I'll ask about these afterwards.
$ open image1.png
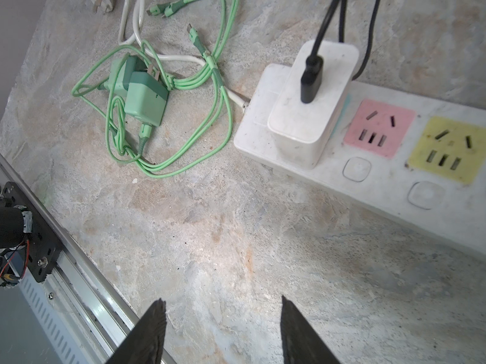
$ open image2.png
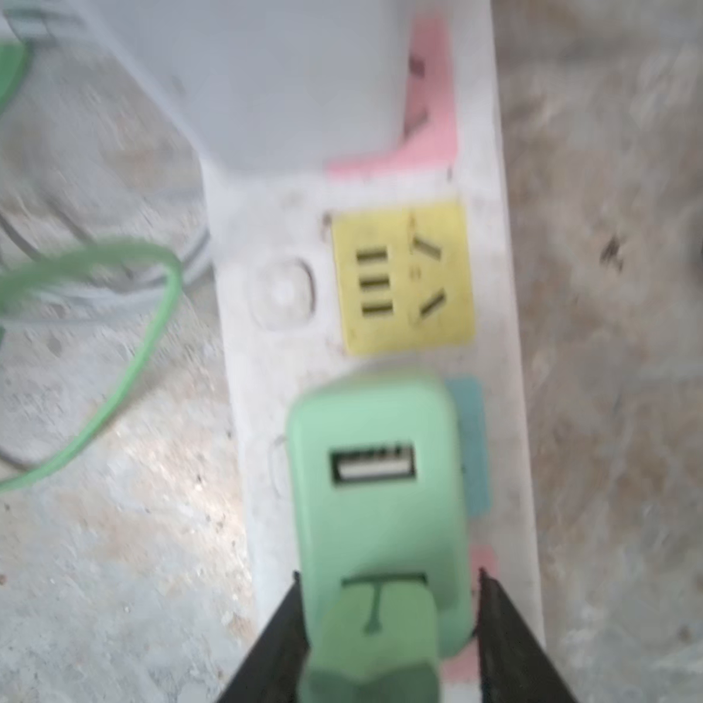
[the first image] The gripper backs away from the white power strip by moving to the left.
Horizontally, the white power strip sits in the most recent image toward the left.
